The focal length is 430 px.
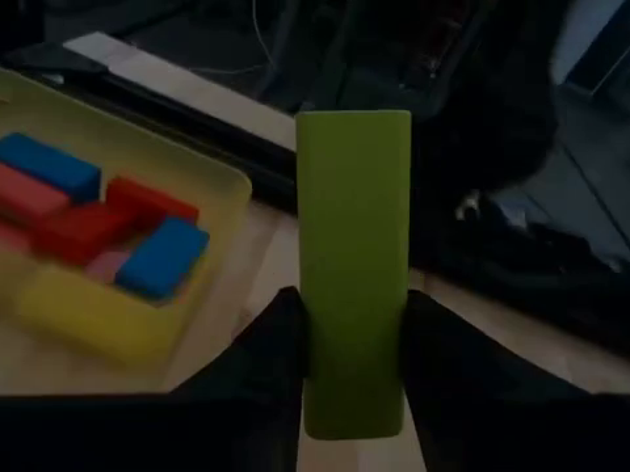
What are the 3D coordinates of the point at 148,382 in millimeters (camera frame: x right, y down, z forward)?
(-87, 77, 222)

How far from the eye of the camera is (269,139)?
437mm

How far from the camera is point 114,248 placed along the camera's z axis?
247mm

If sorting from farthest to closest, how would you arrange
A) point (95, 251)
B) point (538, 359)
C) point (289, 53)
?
point (289, 53), point (538, 359), point (95, 251)

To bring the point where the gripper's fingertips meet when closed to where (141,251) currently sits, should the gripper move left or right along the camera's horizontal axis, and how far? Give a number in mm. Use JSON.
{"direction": "left", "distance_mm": 101}

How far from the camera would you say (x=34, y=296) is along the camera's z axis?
208 mm

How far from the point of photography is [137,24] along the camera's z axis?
8.151ft

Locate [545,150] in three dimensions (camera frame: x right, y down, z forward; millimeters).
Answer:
(170, -63, 311)

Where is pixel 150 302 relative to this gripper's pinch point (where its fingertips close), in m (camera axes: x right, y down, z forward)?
(-0.093, 0.013, 0.102)

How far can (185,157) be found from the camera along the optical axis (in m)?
0.283

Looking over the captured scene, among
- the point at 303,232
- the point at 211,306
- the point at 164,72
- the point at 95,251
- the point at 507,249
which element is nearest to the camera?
the point at 303,232

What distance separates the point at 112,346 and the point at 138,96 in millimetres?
251

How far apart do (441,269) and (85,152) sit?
0.292m

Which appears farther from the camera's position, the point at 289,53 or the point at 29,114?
the point at 289,53

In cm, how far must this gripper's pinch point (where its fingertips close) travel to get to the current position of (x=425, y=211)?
27.0

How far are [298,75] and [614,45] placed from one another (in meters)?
3.463

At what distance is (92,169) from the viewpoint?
0.272 metres

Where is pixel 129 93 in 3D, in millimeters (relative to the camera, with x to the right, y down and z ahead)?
(-167, -128, 382)

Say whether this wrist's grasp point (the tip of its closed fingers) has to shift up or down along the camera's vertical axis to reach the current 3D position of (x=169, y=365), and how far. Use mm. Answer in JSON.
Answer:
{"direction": "down", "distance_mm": 51}

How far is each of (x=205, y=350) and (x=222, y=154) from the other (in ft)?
0.604

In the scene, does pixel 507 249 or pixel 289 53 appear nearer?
pixel 507 249

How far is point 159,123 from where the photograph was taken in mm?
384

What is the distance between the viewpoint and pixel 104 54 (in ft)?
1.488

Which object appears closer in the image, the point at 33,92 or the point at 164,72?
the point at 33,92

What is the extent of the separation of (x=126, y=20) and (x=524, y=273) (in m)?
2.775

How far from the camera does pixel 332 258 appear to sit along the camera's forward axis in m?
0.094

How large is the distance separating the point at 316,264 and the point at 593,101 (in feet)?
17.855
